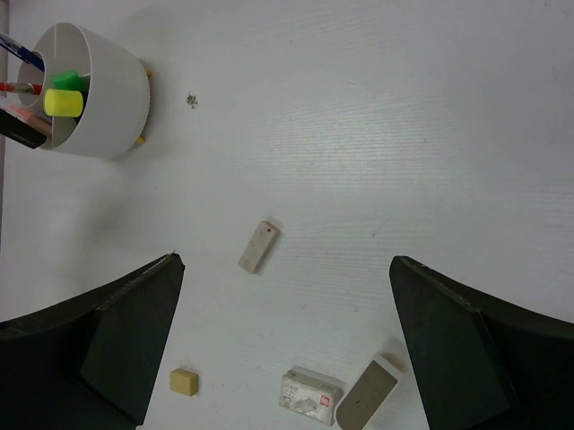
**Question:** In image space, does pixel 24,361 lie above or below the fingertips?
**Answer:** below

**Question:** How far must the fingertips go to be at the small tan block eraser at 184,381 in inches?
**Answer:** about 12.7 in

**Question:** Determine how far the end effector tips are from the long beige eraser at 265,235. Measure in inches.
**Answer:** about 8.0 in

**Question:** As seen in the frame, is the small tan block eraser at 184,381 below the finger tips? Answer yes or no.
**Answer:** yes

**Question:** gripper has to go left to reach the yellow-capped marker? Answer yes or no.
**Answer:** yes

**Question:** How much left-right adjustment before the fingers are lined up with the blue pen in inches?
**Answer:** 11.0 in left

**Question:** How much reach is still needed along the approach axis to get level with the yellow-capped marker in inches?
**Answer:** about 9.1 in

